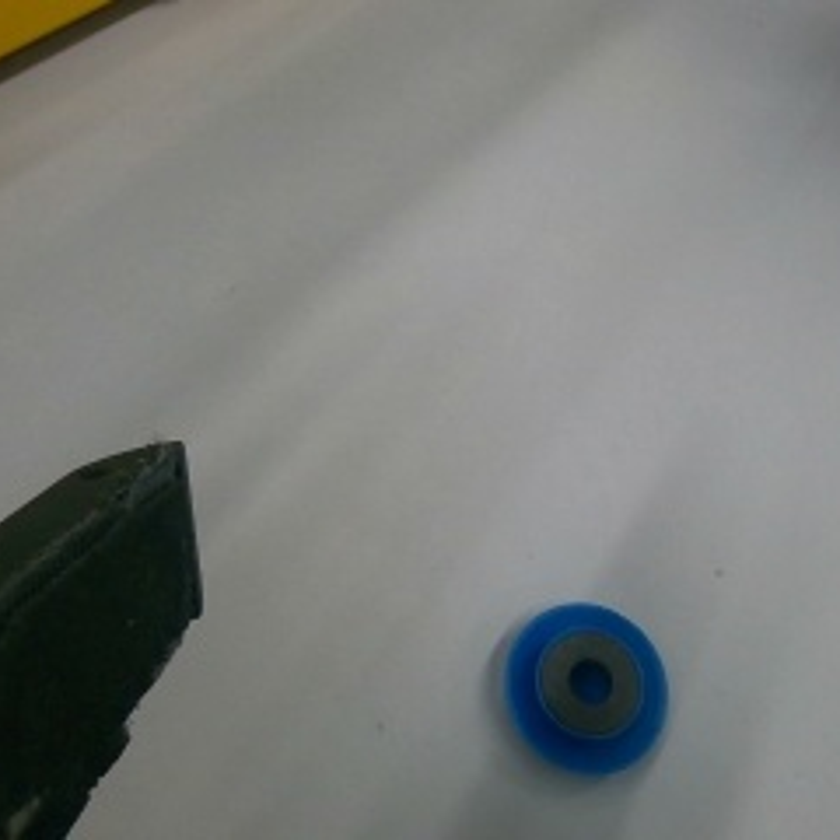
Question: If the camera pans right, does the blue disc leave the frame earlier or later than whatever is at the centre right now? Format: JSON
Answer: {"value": "later"}

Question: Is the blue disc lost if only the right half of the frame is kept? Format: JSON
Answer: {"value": "no"}

